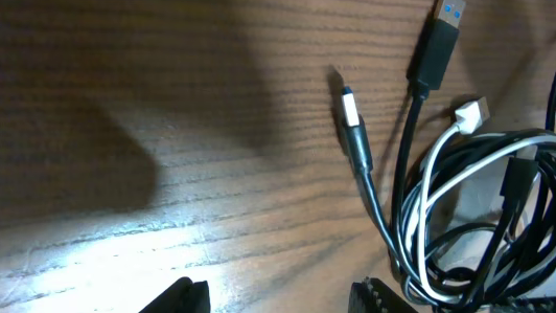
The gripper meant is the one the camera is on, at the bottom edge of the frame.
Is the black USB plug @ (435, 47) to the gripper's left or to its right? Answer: right
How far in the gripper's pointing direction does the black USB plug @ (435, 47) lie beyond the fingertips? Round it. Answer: 0.09 m
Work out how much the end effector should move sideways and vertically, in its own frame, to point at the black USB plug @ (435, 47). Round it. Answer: right: 0.07 m, up: 0.06 m
